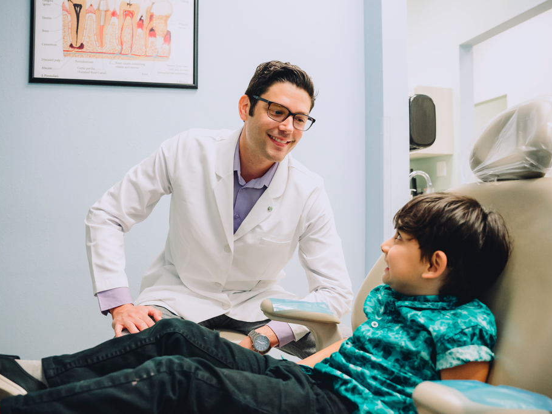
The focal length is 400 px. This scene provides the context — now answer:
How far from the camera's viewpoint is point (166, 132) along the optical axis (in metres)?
1.81

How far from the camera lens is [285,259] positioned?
4.62 ft

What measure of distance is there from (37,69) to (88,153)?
0.40 m

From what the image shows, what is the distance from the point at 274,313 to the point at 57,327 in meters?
1.25

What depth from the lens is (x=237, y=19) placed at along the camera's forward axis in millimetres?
1871

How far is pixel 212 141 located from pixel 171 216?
0.31 m

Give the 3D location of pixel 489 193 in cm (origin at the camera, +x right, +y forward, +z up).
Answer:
(46, 86, 3)

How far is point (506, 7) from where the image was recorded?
9.66 feet

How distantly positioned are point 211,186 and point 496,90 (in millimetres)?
3582

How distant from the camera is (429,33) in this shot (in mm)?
3707

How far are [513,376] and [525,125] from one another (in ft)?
1.55

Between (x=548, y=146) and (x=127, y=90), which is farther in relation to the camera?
(x=127, y=90)

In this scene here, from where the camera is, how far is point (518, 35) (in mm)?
3642

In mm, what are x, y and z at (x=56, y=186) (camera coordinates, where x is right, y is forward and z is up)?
(-956, 1708, 90)

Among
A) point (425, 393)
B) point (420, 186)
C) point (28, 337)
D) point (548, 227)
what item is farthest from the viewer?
point (420, 186)

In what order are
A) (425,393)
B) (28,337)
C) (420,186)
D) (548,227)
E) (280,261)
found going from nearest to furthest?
(425,393) < (548,227) < (280,261) < (28,337) < (420,186)

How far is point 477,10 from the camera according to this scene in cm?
322

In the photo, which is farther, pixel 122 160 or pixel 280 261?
pixel 122 160

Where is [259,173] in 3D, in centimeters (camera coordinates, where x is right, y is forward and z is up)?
(-6, 141, 12)

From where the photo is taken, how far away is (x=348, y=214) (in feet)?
6.64

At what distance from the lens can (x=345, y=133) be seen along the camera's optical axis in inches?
79.5

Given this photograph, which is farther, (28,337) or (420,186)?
(420,186)

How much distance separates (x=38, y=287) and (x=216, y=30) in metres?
1.40
